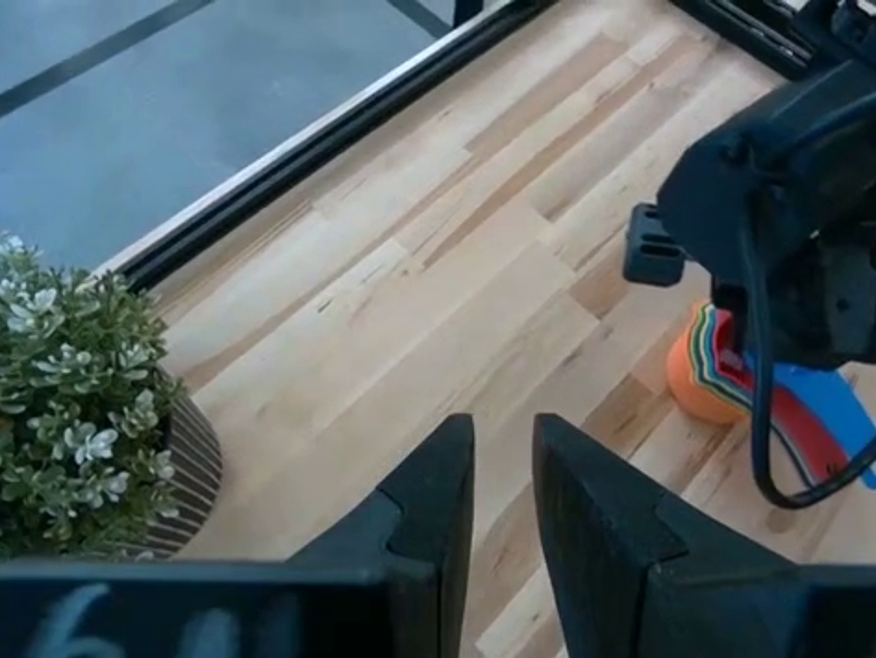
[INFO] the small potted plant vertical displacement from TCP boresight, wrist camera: 7 centimetres down
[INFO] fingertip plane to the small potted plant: 12 centimetres
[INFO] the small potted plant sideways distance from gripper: 18 centimetres to the left
